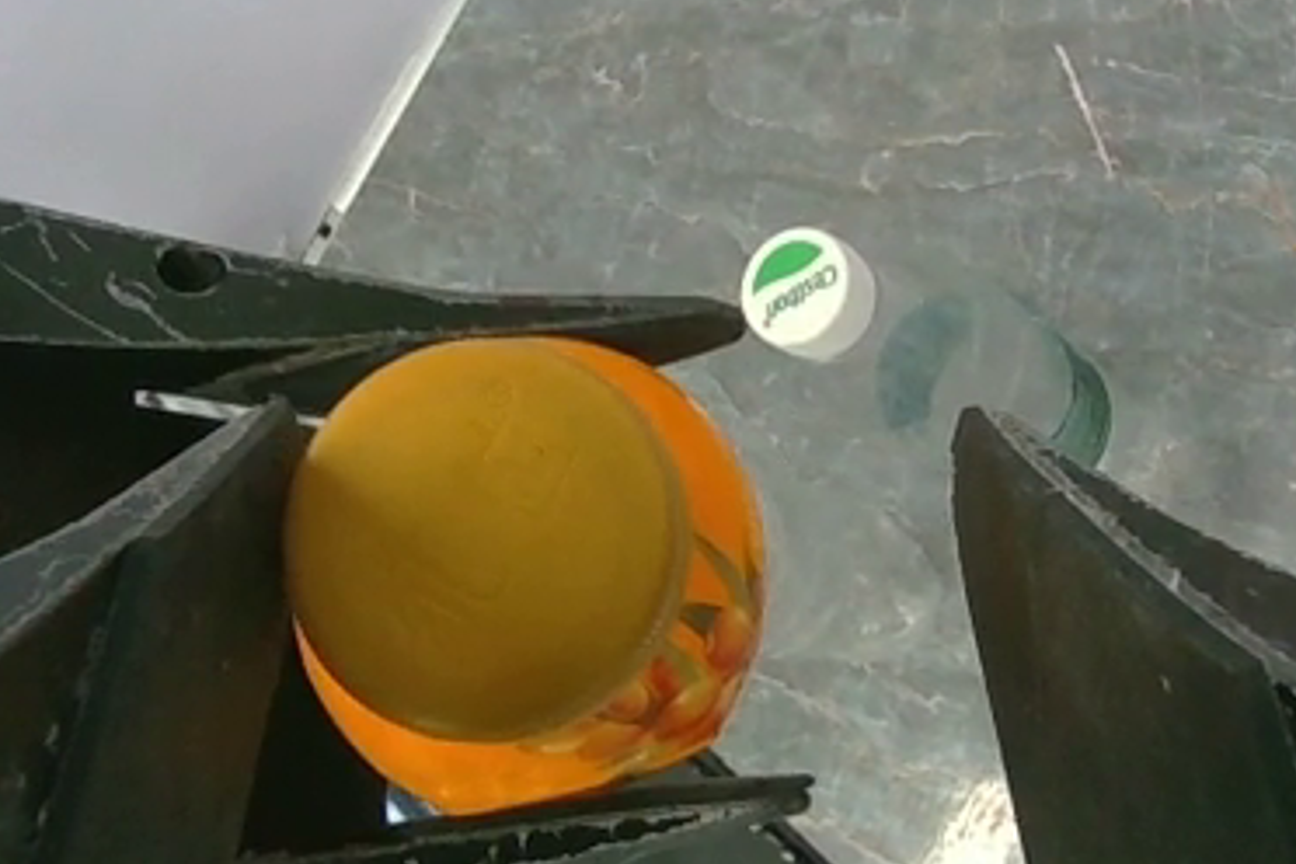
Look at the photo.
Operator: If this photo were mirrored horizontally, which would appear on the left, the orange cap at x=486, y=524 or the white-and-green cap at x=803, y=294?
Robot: the white-and-green cap
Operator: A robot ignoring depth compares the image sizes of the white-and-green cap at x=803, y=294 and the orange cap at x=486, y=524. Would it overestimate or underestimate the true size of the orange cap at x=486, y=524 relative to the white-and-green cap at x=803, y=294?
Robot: overestimate
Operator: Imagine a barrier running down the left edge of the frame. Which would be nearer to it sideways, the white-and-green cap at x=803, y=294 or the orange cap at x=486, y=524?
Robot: the orange cap
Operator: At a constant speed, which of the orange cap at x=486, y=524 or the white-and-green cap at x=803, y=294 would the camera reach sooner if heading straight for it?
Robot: the orange cap
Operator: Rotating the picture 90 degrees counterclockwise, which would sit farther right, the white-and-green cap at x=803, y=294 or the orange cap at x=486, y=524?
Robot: the orange cap
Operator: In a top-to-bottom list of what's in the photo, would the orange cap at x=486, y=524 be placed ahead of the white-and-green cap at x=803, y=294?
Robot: no
